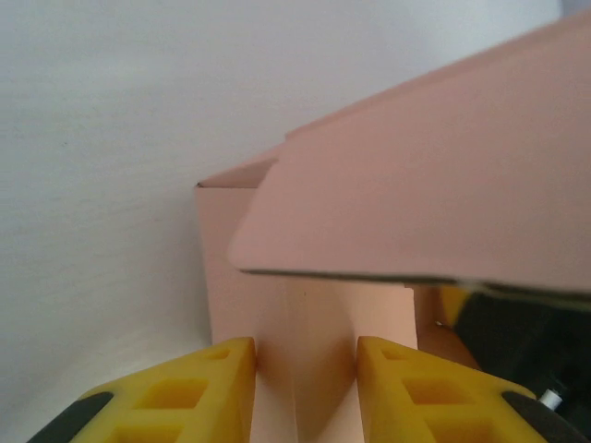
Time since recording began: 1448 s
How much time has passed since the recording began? 1448 seconds have passed since the recording began.
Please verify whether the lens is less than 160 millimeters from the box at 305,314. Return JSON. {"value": true}
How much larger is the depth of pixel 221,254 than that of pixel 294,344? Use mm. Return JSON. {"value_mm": 25}
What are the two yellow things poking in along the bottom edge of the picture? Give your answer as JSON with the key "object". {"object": "gripper fingers"}
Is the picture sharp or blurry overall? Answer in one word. Blurry
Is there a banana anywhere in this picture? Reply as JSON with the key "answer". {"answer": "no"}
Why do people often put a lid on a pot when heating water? A lid keeps the heat in, so the water boils faster.
